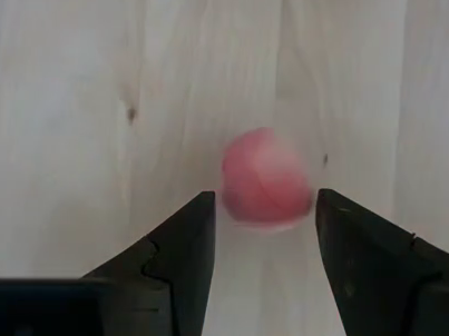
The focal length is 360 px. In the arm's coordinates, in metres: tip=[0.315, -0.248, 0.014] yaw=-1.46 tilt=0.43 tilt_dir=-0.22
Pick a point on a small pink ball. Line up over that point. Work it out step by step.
Small pink ball: at (266, 176)
Where the gripper would land: (257, 206)
Offset right in the image: about 0.004 m
Offset up in the image: about 0.009 m
Image right, in the arm's axes = (cos(yaw), sin(yaw)) = (cos(-1.46), sin(-1.46)) = (0.111, -0.994)
Image up, in the arm's axes = (-sin(yaw), cos(yaw)) = (0.994, 0.111)
Move = offset right * image right + offset up * image up = 0.004 * (0.111, -0.994) + 0.009 * (0.994, 0.111) = (0.009, -0.003) m
Target = tip + move = (0.315, -0.248) + (0.009, -0.003) = (0.324, -0.251) m
Distance to move = sqrt(0.009^2 + (-0.003)^2) = 0.009 m
Lined up before moving (within 0.02 m)? 0.009 < 0.02, so yes
